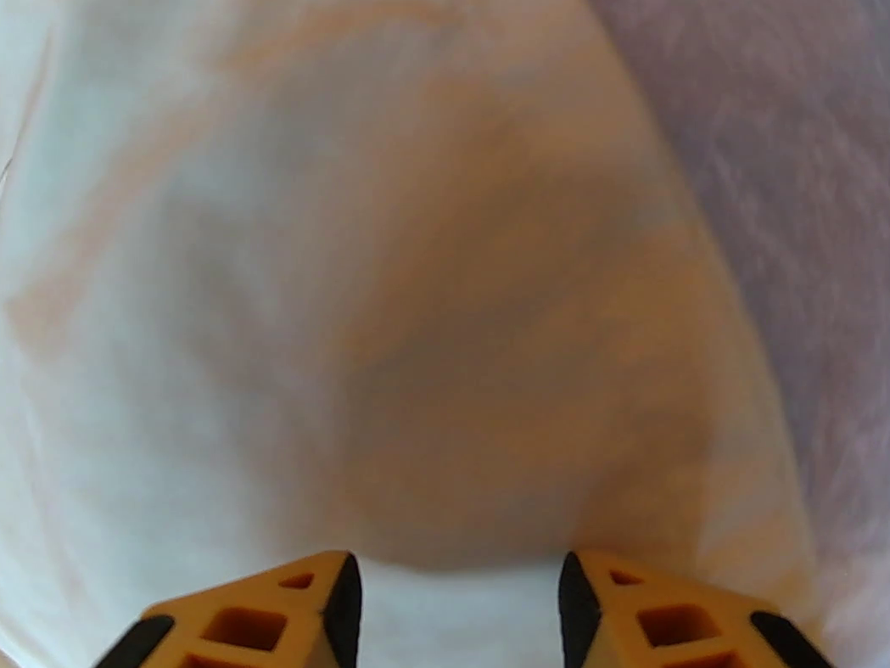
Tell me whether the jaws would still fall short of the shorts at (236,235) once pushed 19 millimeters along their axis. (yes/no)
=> yes
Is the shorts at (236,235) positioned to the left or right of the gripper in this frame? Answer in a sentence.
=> Compared with the jaws, the shorts at (236,235) are off to the left.
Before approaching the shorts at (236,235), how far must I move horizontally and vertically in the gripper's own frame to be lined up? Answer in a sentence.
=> To line the gripper up with the shorts at (236,235) in its own frame, it should move 42 millimeters left and 44 millimeters up.
